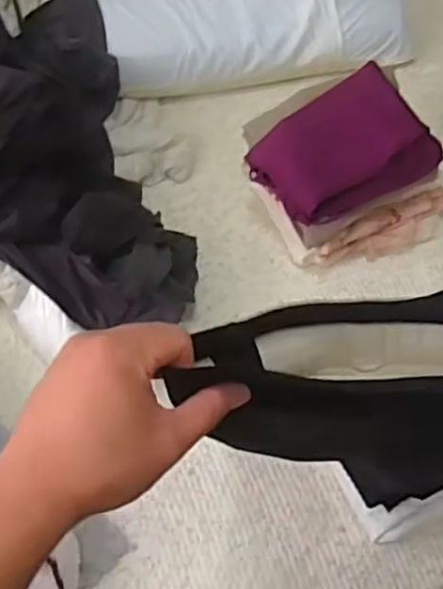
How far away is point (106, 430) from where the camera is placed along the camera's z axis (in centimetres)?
33.5

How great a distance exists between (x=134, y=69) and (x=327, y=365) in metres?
0.910

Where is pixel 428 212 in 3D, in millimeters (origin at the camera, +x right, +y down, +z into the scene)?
(326, -130, 1111)

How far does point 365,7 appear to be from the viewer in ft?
4.054

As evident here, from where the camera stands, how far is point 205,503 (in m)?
0.933

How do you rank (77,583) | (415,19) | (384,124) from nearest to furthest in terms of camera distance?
(77,583), (384,124), (415,19)

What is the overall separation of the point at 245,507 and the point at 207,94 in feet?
2.422

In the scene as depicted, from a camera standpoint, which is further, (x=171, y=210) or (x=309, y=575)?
(x=171, y=210)

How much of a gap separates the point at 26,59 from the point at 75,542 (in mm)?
796

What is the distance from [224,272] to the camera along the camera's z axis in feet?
3.599

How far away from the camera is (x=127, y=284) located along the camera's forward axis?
3.033 feet

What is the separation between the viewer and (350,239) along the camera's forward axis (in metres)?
1.076

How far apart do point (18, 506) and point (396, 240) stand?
2.930 ft

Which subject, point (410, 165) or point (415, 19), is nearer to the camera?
point (410, 165)

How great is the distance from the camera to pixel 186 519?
922 mm

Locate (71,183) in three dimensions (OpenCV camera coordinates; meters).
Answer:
(-0.225, -0.165, 1.016)

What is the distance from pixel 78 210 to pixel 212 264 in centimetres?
25.3

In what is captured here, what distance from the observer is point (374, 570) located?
892 mm

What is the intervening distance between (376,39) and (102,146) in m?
0.532

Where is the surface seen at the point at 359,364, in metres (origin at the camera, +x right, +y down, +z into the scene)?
(0.082, 0.042, 0.416)

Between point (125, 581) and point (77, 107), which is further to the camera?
point (77, 107)

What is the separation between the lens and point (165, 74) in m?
1.201

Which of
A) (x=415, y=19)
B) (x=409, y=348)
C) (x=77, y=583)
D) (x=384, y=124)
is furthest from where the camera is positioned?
(x=415, y=19)
